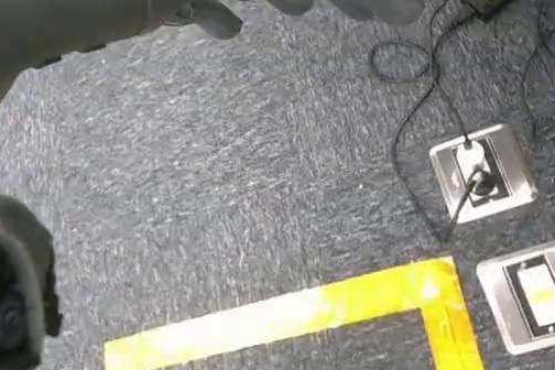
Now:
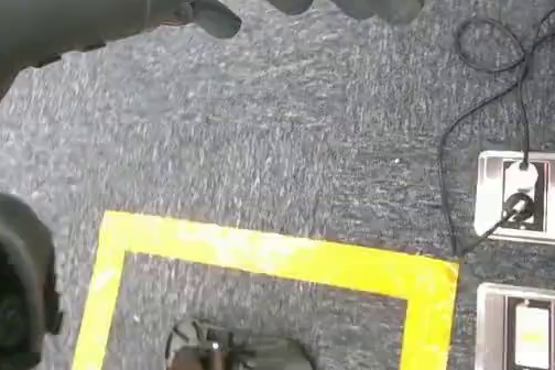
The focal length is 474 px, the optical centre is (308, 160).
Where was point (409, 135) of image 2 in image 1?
[363, 161]
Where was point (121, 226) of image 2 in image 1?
[125, 351]
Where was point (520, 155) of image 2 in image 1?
[462, 139]
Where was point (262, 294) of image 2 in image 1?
[284, 361]
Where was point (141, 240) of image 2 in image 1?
[149, 357]
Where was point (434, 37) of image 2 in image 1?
[352, 71]
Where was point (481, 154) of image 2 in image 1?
[430, 152]
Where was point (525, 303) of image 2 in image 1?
[523, 266]
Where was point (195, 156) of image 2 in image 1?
[177, 255]
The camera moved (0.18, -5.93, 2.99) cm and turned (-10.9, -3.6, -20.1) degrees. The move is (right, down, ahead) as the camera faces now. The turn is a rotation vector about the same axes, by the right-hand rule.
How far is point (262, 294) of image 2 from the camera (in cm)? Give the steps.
Match in image 1: (284, 361)
Lens distortion: small
With the camera's turn undone = (284, 361) rotated by (10.9, 3.6, 20.1) degrees = (265, 249)
Shift in y = 249 - 294 = -45 px
Pixels from centre = 249 - 160 = 89 px
Depth = (focal length * move down - pixels from centre * move ahead) / shift = (474 * (-5.93) - 89 * 2.99) / (-45) = (-2810.82 - 266.11) / (-45) = -3076.93 / (-45) = 68.4 cm
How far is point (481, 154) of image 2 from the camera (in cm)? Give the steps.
Match in image 1: (430, 152)
Lens distortion: small
With the camera's turn undone = (430, 152) rotated by (10.9, 3.6, 20.1) degrees = (475, 111)
Shift in y = 111 - 154 = -43 px
Pixels from centre = 111 - 160 = -49 px
Depth = (focal length * move down - pixels from centre * move ahead) / shift = (474 * (-5.93) - (-49) * 2.99) / (-43) = (-2810.82 - (-146.51)) / (-43) = -2664.31 / (-43) = 62.0 cm
